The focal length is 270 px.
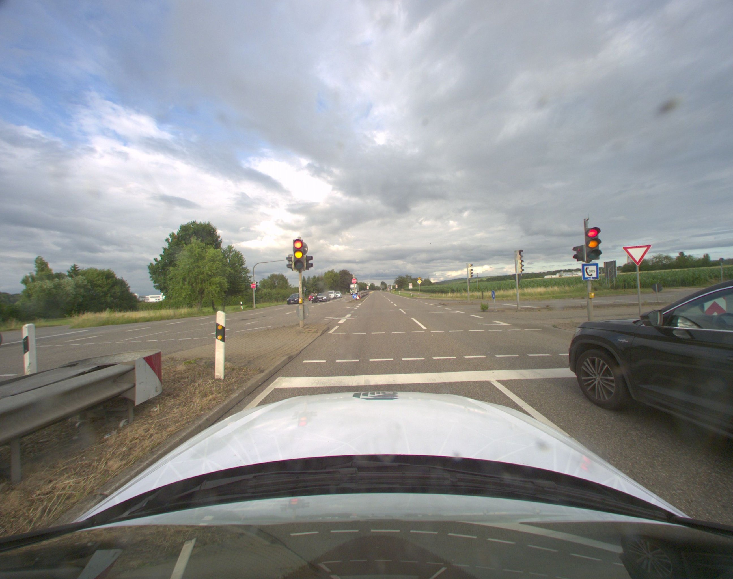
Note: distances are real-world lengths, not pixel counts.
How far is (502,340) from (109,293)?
10676 cm

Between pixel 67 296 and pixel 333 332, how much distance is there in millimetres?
92384

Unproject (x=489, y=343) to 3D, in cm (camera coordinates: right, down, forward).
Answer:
(317, 148, 735)

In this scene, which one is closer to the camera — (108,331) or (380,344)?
(380,344)

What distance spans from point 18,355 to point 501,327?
1718 cm

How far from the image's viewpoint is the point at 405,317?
580 inches

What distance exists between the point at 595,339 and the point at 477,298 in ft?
101

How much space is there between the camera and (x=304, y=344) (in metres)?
7.73

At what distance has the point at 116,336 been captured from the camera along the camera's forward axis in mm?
13320

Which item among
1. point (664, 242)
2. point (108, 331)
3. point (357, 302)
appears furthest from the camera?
point (357, 302)

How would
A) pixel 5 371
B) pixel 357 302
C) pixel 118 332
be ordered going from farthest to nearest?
pixel 357 302 → pixel 118 332 → pixel 5 371

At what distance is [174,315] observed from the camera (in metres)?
24.4

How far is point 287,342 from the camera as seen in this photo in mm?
8166

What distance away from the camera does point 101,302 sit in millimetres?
76024

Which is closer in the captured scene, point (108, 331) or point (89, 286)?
point (108, 331)

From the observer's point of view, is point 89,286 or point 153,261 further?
point 89,286

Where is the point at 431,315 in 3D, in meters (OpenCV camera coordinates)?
(3.38, 1.56, 15.55)

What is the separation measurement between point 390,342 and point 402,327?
335 cm

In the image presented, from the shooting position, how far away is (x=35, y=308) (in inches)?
2476

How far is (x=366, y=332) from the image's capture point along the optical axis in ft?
32.5

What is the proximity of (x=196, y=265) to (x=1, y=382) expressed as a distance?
29304mm

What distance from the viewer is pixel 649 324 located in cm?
279

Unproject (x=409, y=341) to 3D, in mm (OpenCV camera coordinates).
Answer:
(1082, 1530, 7859)
